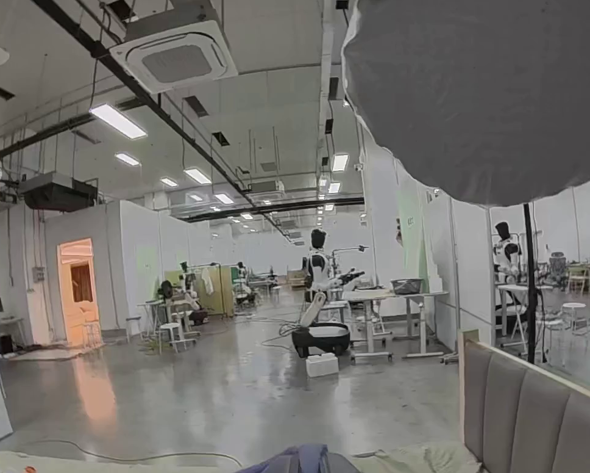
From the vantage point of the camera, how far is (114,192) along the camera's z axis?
7.455m

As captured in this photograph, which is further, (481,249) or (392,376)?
(392,376)

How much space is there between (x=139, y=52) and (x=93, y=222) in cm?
522.9

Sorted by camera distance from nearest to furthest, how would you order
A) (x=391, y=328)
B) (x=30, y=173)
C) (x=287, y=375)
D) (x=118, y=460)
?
(x=118, y=460) < (x=287, y=375) < (x=391, y=328) < (x=30, y=173)

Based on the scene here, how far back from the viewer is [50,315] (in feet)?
21.579

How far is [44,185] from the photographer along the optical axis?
5.766 metres

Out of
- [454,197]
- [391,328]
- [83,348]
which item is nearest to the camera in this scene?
[454,197]

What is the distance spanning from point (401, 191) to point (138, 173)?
609.8 cm

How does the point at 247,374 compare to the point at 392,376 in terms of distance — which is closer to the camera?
the point at 392,376

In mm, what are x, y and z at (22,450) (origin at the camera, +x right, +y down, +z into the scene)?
(-2148, 1473, 1748)

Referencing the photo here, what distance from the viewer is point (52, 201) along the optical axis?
20.568ft

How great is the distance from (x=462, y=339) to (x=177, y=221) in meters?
7.815

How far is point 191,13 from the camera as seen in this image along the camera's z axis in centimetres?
276.3

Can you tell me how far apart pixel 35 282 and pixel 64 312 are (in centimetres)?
102.6

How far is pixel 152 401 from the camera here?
293.0 cm

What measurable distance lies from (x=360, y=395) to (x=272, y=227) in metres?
5.847

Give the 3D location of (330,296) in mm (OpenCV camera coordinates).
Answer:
(515, 866, 4929)

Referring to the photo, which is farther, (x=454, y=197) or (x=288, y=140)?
(x=288, y=140)

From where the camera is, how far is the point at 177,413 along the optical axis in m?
2.599

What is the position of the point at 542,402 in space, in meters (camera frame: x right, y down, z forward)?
(0.518, 0.320, 0.537)

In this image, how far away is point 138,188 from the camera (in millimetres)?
7716

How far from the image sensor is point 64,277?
21.833 ft

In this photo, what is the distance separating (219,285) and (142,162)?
11.497 ft
